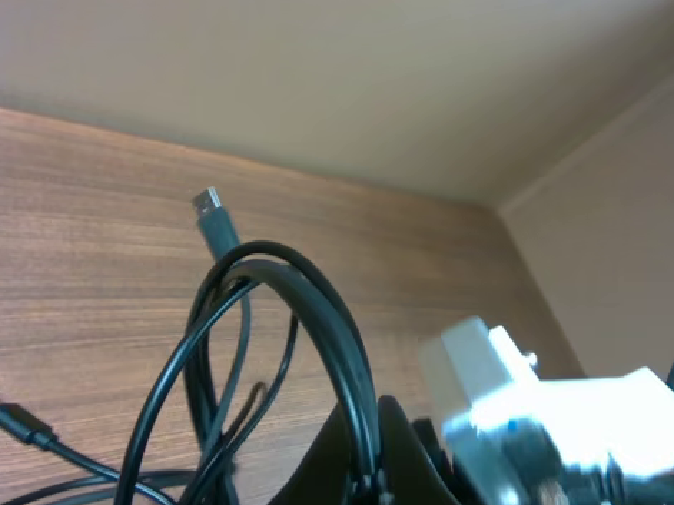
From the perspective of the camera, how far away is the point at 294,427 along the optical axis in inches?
19.42

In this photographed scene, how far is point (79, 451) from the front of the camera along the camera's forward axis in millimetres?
383

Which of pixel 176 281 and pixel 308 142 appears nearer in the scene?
pixel 176 281

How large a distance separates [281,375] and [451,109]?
49.8cm

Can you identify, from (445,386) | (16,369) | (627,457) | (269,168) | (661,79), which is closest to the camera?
(627,457)

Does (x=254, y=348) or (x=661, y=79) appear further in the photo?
(x=661, y=79)

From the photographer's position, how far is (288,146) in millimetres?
707

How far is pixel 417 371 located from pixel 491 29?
1.589 ft

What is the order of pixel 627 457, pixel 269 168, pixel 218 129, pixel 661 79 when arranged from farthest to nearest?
1. pixel 661 79
2. pixel 269 168
3. pixel 218 129
4. pixel 627 457

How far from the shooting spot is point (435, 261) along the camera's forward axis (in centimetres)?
81.2

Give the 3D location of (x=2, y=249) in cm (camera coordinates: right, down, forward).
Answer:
(-30.1, -0.3, 44.0)

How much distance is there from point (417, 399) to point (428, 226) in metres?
0.358

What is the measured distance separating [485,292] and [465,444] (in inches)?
30.52

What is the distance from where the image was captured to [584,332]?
2.938 ft

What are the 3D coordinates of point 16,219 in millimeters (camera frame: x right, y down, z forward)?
(-303, -31, 462)

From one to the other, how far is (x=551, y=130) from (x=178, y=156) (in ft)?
2.225

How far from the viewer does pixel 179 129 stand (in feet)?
2.050

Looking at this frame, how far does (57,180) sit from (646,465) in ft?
1.830

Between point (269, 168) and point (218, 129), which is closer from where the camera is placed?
point (218, 129)

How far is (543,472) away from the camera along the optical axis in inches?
4.34

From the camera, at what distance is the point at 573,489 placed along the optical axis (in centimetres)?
11.1

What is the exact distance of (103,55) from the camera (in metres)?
0.512

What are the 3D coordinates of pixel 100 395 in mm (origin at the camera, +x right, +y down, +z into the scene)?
(-203, 124, 415)
